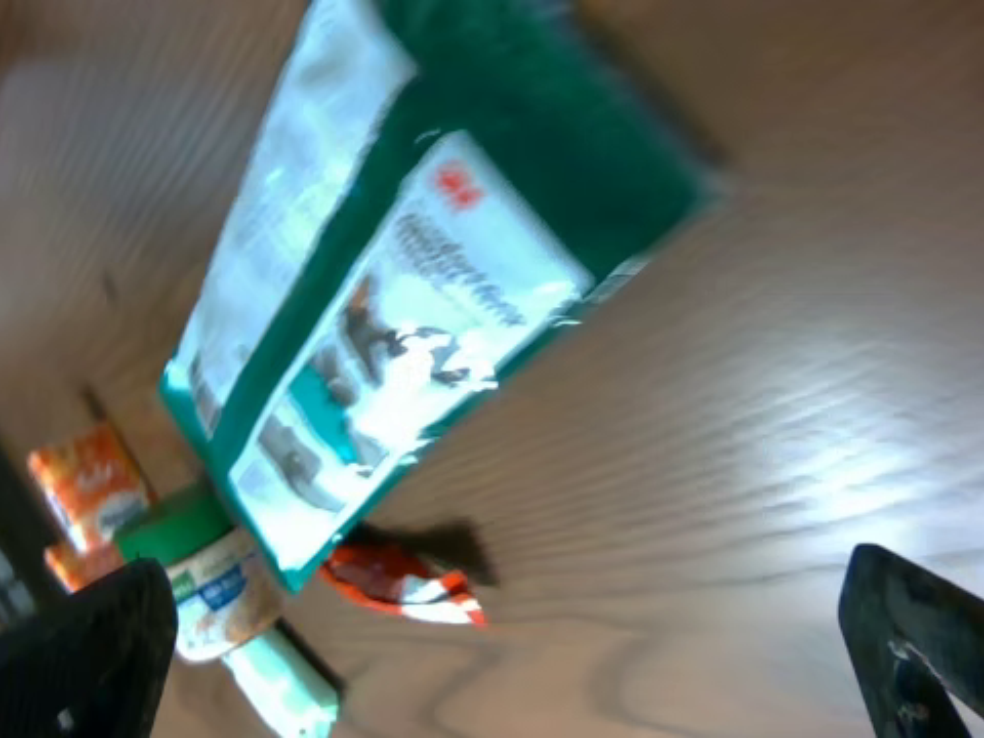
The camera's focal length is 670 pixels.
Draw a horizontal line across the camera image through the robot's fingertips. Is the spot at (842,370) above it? Yes
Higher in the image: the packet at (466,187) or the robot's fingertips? The packet at (466,187)
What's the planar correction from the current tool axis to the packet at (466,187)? Left by 0.9 centimeters, up by 3.7 centimeters
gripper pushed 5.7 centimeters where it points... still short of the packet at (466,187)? Yes
